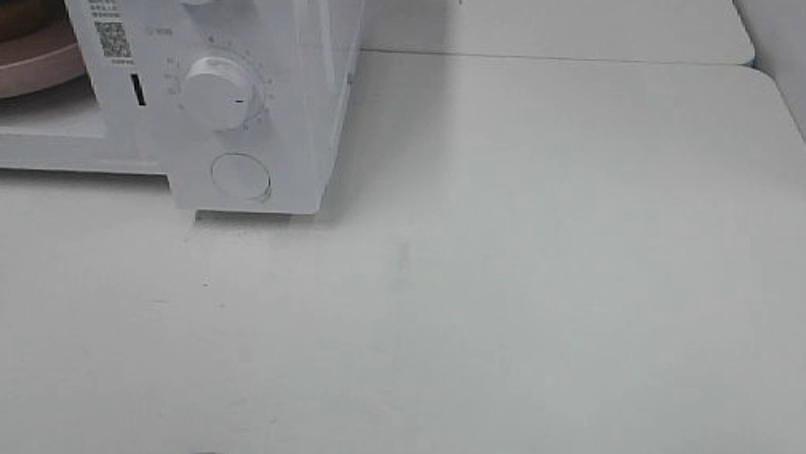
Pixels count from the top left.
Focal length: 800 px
For my lab report, what is the width of the round button at (239,173)? Give it in inches. Reply in plain English.
Just about 1.4 inches.
Camera distance of the round button at (239,173)? Give it in inches. Reply in plain English.
I'd say 19.3 inches.
